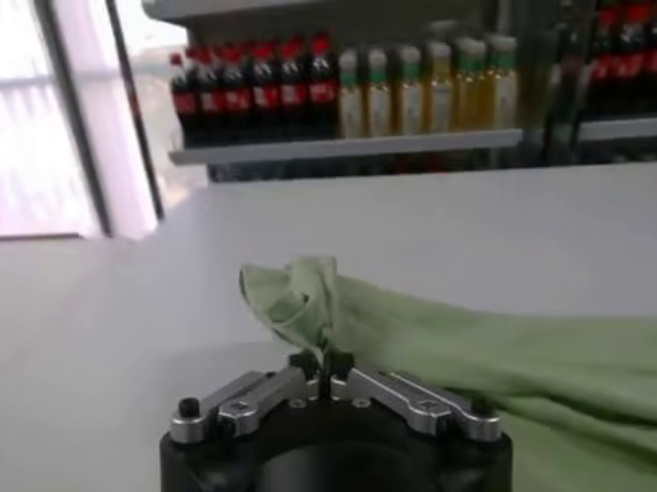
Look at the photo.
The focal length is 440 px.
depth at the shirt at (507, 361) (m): 0.271
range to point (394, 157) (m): 1.274
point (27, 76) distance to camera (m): 1.725
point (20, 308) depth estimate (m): 0.363
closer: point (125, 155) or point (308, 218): point (308, 218)
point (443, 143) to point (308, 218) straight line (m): 0.701
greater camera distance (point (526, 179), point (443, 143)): point (443, 143)
